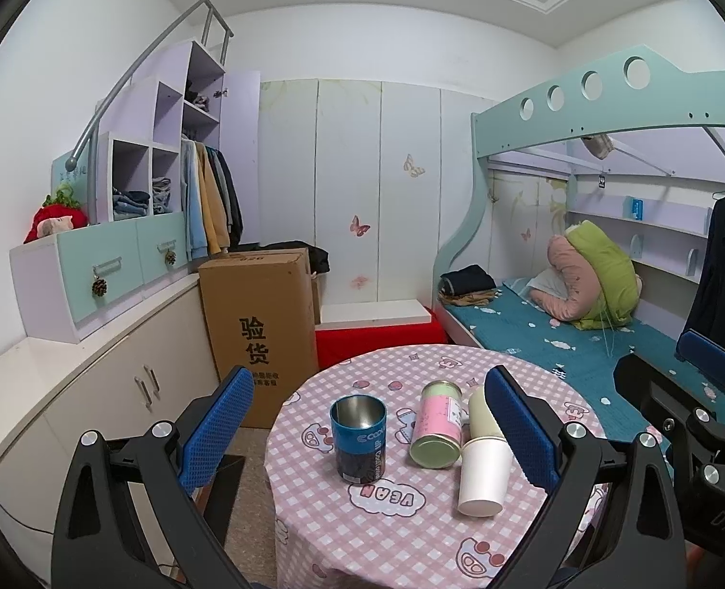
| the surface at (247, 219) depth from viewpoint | 163.6 cm |
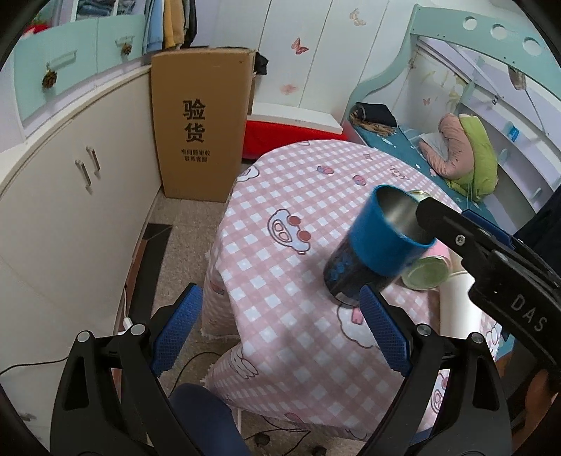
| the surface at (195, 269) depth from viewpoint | 92.9 cm |
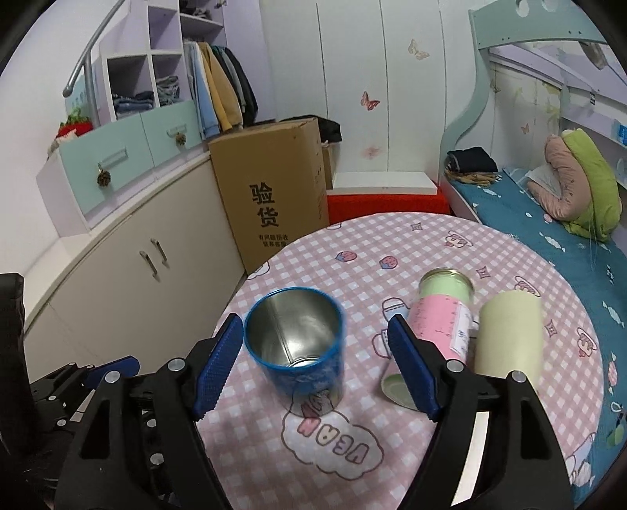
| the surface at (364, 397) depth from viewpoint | 19.9 cm |
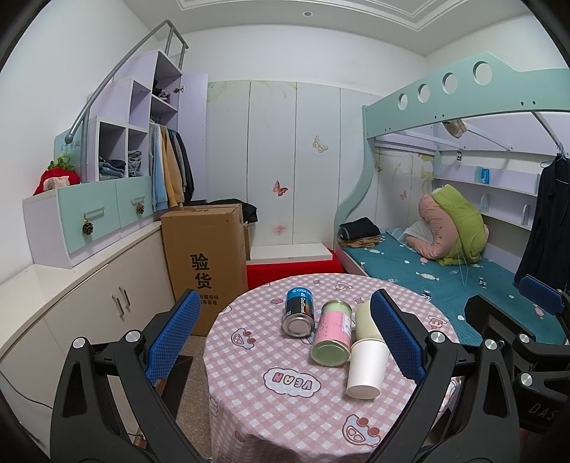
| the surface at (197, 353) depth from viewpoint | 112.7 cm |
